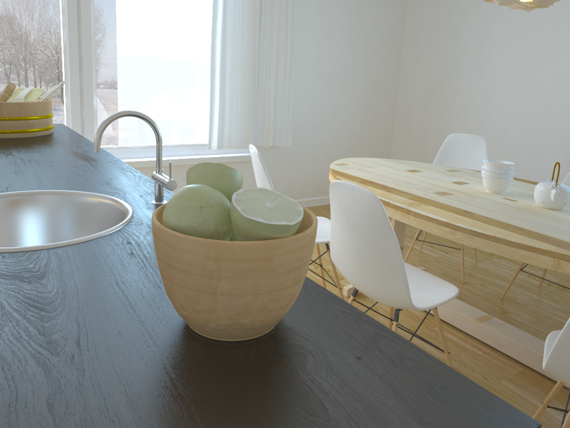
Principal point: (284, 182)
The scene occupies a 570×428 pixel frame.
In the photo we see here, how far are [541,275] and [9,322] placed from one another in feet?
11.5

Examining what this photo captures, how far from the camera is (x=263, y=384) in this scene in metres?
0.52

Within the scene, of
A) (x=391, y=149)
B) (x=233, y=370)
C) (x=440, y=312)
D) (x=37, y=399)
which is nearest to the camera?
(x=37, y=399)

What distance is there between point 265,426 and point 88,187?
956 mm

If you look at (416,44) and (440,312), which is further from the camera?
(416,44)

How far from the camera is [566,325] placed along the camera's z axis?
4.20ft

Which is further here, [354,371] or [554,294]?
[554,294]

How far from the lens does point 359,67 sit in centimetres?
472

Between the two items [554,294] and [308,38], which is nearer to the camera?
[554,294]

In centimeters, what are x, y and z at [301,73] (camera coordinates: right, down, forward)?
(15, -97, 436)

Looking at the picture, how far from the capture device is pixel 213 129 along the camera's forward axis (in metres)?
3.93

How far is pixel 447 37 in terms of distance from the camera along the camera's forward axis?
14.8 ft

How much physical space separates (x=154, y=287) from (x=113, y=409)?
27 centimetres

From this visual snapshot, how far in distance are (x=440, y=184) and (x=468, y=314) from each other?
2.25 ft

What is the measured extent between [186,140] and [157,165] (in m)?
2.92

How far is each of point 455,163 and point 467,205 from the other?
4.64ft

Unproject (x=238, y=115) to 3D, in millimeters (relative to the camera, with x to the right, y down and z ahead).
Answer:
(-373, -540, 3958)

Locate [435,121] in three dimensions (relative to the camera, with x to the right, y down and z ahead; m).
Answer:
(1.43, -0.59, 4.71)

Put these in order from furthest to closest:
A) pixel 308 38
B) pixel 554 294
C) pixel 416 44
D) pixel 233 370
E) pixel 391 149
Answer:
1. pixel 391 149
2. pixel 416 44
3. pixel 308 38
4. pixel 554 294
5. pixel 233 370

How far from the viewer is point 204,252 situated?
0.52 m

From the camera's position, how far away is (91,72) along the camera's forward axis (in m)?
3.44

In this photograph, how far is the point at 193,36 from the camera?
3.83m

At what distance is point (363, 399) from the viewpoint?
501 mm
